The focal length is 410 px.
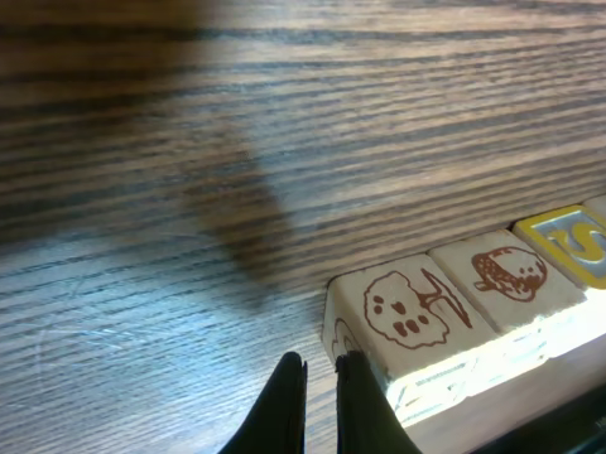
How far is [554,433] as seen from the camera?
1.065 feet

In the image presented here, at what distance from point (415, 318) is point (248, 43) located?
0.069 meters

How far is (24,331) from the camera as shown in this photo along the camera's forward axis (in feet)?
0.255

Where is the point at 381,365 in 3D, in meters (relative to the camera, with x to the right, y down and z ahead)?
(0.017, 0.030, 0.088)

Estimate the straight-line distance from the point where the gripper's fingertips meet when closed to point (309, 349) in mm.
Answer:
26

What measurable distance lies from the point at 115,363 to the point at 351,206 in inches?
2.51

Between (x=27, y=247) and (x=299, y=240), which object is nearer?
(x=27, y=247)

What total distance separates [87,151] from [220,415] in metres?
0.094

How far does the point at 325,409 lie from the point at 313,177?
106 mm

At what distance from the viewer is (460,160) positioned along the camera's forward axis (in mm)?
94

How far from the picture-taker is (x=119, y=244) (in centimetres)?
7.4

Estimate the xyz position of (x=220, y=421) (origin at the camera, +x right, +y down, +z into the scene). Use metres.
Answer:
(-0.026, 0.061, 0.128)

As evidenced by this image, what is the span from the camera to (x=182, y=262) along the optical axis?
0.082m

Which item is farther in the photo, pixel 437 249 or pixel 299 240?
pixel 437 249

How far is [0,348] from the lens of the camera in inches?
3.08

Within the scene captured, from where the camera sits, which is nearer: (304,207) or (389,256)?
(304,207)

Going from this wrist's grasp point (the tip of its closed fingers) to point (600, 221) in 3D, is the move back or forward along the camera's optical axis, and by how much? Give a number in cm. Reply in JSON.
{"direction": "forward", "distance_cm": 2.6}

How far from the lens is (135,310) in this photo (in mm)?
85

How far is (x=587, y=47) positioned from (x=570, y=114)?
1.7 centimetres

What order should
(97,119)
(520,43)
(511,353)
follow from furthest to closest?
(511,353) → (520,43) → (97,119)

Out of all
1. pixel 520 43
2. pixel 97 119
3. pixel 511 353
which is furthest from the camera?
pixel 511 353

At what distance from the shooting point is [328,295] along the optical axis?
10.7 cm

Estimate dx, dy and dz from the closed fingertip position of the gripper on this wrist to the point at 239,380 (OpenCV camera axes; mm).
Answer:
(-20, 10, 22)

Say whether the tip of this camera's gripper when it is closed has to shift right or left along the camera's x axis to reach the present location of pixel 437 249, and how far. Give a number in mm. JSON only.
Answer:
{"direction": "right", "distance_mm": 35}

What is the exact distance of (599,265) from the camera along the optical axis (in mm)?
108

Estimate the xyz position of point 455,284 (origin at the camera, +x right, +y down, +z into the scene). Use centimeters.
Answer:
(3.9, 1.5, 10.4)
